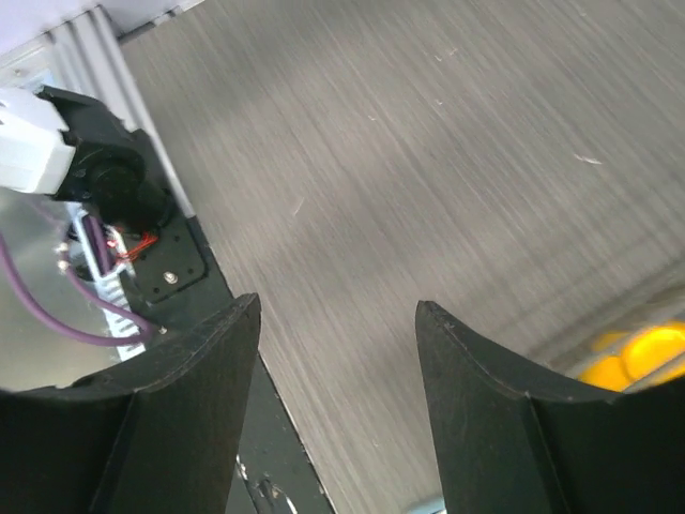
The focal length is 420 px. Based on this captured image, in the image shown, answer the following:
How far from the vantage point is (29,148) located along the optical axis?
0.28 metres

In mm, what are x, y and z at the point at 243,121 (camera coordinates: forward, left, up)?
(472, 113, 152)

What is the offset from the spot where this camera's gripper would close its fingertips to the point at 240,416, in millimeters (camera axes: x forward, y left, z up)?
(-26, 28, -29)

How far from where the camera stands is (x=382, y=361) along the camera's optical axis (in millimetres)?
387

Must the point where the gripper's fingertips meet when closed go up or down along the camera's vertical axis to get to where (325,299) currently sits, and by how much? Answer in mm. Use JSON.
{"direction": "down", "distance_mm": 24}

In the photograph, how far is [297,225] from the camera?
431 millimetres

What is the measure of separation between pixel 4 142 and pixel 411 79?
0.37m

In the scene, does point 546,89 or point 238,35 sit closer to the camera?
point 546,89

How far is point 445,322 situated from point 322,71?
16.99 inches

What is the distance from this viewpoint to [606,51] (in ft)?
1.44

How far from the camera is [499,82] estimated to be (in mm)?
444

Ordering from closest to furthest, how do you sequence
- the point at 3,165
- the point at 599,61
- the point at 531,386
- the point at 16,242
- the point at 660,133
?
the point at 531,386 < the point at 3,165 < the point at 660,133 < the point at 599,61 < the point at 16,242

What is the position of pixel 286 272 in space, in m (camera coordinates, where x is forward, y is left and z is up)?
(0.420, 0.058, -0.016)

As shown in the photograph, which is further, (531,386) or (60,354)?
(60,354)

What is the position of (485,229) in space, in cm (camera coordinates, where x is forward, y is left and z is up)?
(40.6, -13.7, 2.6)

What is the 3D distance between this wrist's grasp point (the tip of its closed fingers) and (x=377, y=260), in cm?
26.5

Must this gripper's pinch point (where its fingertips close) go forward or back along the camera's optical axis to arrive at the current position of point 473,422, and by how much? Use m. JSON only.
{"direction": "back", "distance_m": 0.066}

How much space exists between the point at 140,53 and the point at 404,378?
0.50m

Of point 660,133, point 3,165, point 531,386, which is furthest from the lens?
point 660,133

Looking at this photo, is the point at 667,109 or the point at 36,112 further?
the point at 667,109

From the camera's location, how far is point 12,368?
1.412ft

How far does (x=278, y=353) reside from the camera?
0.40 metres

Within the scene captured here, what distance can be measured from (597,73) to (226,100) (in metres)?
0.40

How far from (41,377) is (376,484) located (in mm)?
351

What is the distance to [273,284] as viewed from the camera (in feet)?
1.37

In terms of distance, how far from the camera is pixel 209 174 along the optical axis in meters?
0.46

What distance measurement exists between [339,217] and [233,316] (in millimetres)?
316
